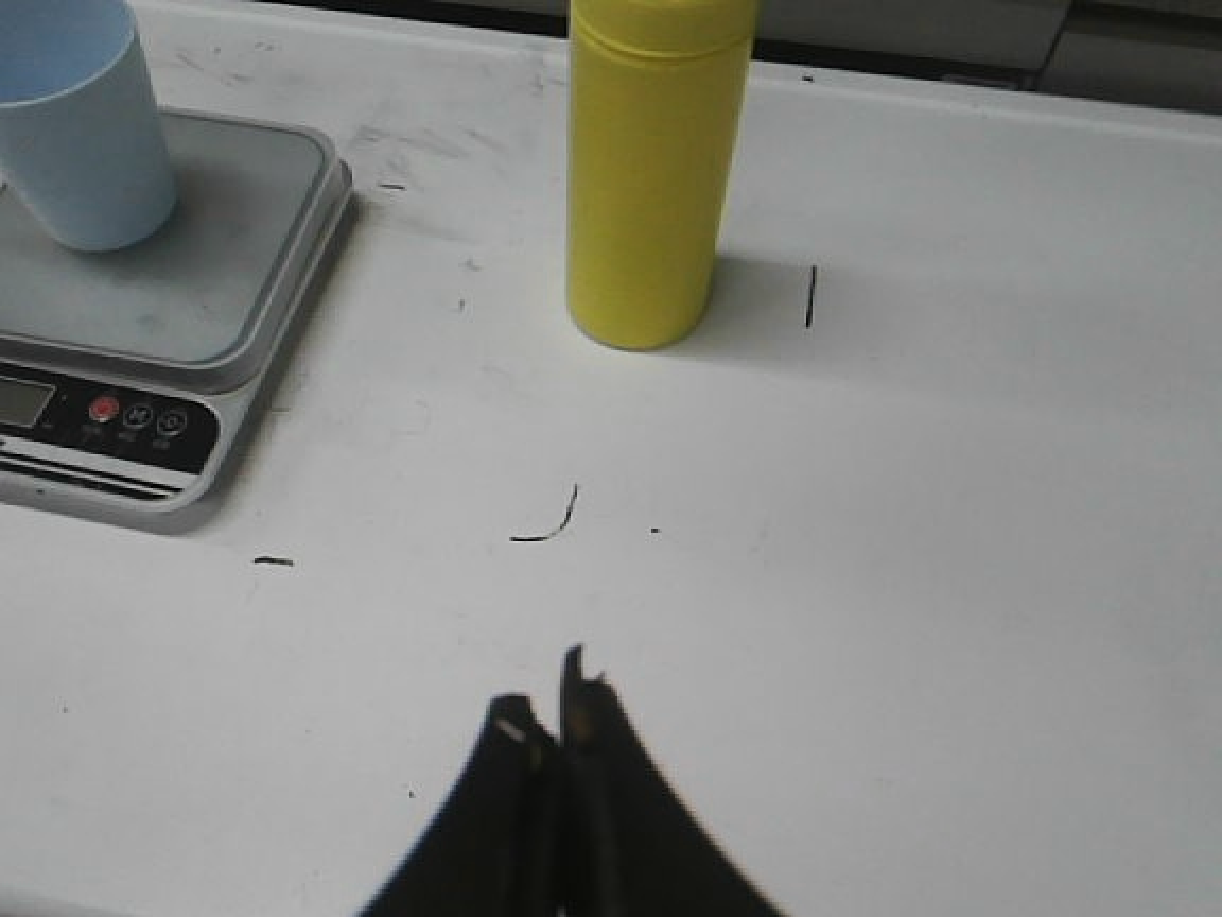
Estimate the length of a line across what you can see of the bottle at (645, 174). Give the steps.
Actual size ≈ 6.2 cm
Opposite edges: (567, 174), (728, 176)
Size in the image = √((728 - 567)² + (176 - 174)²) = 161 px
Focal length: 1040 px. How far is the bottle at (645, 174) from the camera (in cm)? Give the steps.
Distance = focal length × actual size / size in the image = 1040 × 6.2 / 161 = 40.0 cm
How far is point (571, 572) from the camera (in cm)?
39.9
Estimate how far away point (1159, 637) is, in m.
0.382
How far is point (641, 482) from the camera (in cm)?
42.1
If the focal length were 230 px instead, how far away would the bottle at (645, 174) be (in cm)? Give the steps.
Distance = focal length × actual size / size in the image = 230 × 6.2 / 161 = 8.9 cm
